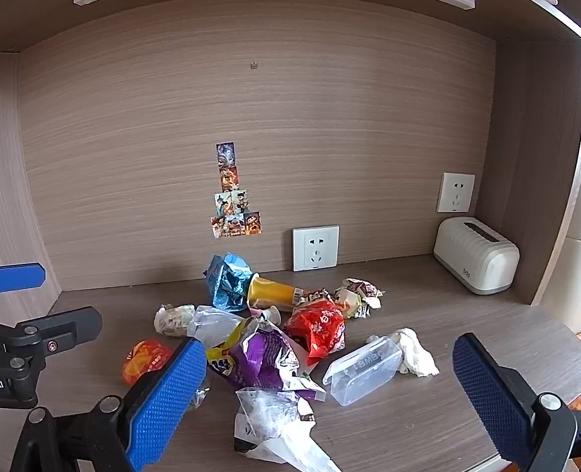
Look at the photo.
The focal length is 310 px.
The blue foil bag at <228, 280> appears at a camera distance of 447 millimeters.
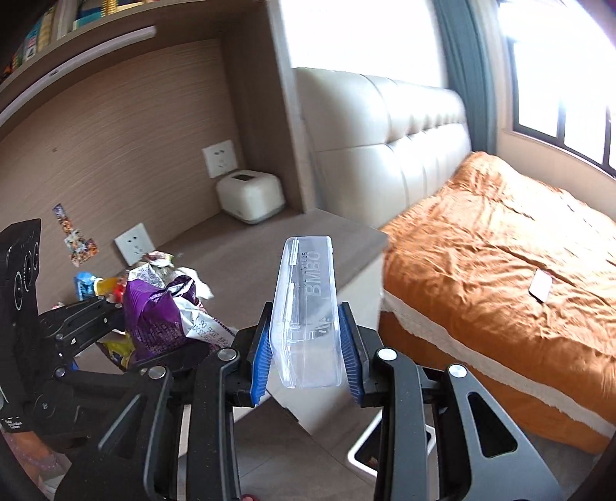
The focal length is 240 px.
Pixel <495, 188> appears at a camera distance of 1011 millimeters.
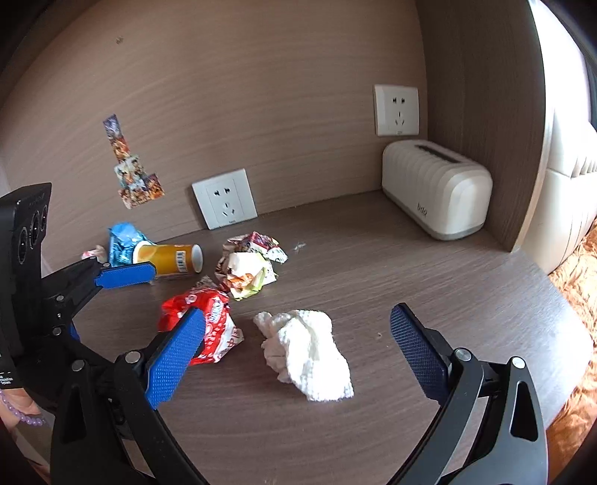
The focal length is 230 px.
The cream tissue box at <437, 190> appears at a camera distance of 227 millimeters.
